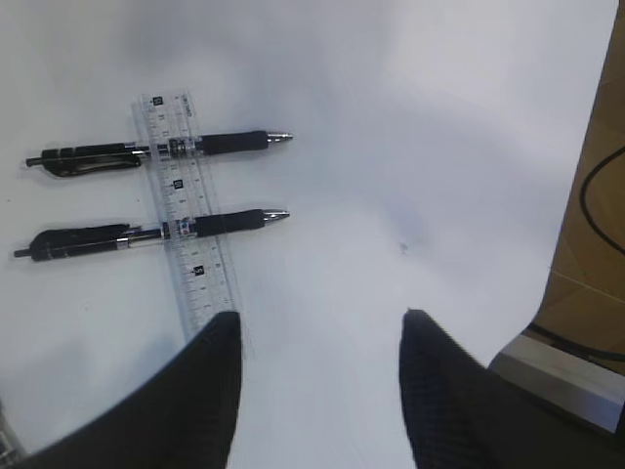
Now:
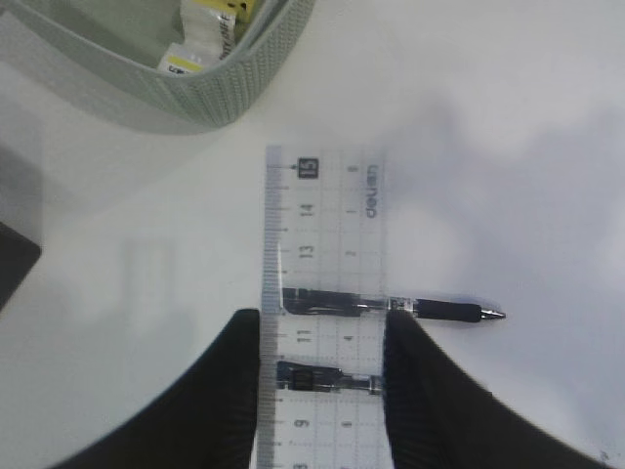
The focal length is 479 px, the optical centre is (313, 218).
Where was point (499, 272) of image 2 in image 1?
[282, 96]
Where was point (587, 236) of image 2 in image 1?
[360, 48]
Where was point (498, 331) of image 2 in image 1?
[290, 154]
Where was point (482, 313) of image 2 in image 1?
[269, 137]
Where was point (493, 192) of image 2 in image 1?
[264, 17]
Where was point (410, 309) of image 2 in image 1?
[192, 146]
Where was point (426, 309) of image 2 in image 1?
[211, 143]
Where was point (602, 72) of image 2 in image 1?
out of view
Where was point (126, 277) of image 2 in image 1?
out of view
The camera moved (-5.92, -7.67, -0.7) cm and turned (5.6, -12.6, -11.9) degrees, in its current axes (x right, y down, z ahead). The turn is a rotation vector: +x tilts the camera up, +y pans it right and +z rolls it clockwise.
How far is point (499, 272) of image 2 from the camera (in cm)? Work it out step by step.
Match in image 1: (282, 96)
Lens distortion: small
Corrected for the turn = (282, 96) rotated by (-5.6, 12.6, 11.9) degrees = (408, 150)
Disparity in y = 150 - 272 = -122 px
Pixels from centre = 150 - 218 = -68 px
Depth = (focal length × move down - pixels from centre × move ahead) / disparity = (479 × (-7.67) - (-68) × (-0.7)) / (-122) = (-3673.93 - 47.6) / (-122) = -3721.53 / (-122) = 30.5 cm
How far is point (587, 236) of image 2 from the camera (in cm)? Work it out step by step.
Match in image 1: (360, 48)
Lens distortion: small
Corrected for the turn = (360, 48) rotated by (-5.6, 12.6, 11.9) degrees = (498, 116)
Disparity in y = 116 - 236 = -120 px
Pixels from centre = 116 - 218 = -102 px
Depth = (focal length × move down - pixels from centre × move ahead) / disparity = (479 × (-7.67) - (-102) × (-0.7)) / (-120) = (-3673.93 - 71.4) / (-120) = -3745.33 / (-120) = 31.2 cm
